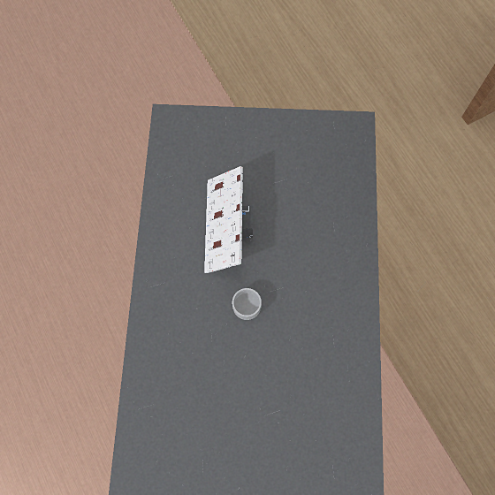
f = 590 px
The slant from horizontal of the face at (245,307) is 0°.
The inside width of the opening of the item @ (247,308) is 41 millimeters.
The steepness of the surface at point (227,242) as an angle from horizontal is 43°.
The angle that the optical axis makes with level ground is 71°.
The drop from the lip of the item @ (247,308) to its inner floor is 22 millimeters.
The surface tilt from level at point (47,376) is 0°.
